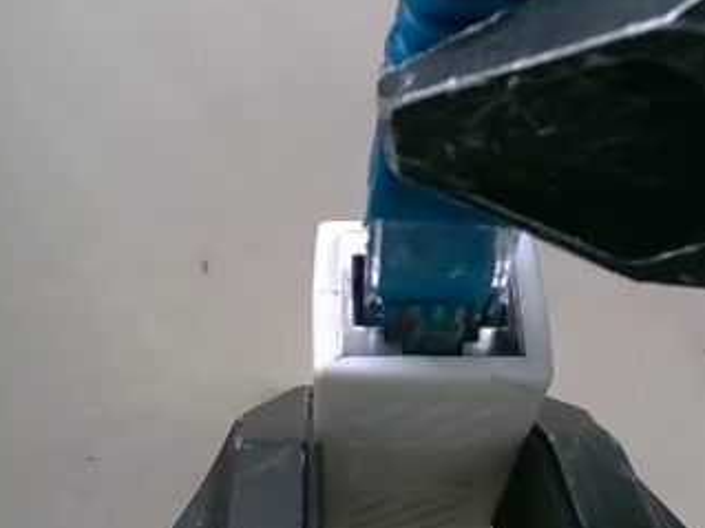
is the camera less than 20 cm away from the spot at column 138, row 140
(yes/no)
Yes
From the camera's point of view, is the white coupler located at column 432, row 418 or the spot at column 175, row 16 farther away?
The spot at column 175, row 16
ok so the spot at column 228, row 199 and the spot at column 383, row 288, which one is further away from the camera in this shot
The spot at column 228, row 199
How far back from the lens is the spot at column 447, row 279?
7 cm
